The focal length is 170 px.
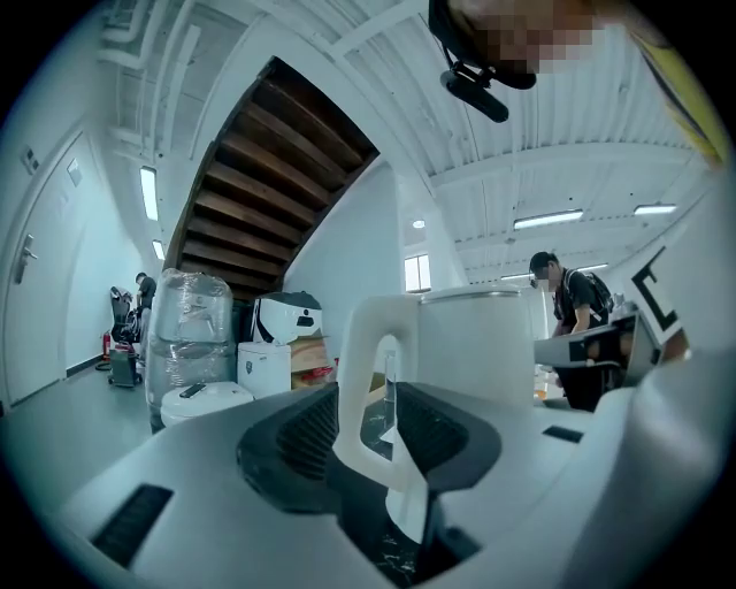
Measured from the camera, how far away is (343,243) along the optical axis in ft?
5.81

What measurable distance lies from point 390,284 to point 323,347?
705 millimetres

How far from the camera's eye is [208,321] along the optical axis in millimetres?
877

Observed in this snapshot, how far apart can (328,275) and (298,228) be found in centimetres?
72.5

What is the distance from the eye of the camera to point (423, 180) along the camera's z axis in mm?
1694

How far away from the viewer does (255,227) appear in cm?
166.2

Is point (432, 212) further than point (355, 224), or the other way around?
point (432, 212)

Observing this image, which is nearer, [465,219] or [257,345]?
[257,345]

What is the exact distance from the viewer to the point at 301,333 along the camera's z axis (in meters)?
1.35

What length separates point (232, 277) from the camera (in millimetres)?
1943

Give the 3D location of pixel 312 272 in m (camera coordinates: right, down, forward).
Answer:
(-0.670, -0.284, 2.036)

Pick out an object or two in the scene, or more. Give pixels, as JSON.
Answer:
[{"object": "white loop handle", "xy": [366, 379]}]

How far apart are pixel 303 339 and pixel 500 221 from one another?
350.1cm

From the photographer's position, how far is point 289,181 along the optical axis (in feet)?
4.62

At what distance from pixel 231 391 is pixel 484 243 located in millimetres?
4058

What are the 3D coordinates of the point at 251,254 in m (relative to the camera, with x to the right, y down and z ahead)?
(-1.462, -0.512, 1.919)

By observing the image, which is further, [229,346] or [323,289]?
[323,289]

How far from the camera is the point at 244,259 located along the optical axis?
185.5cm
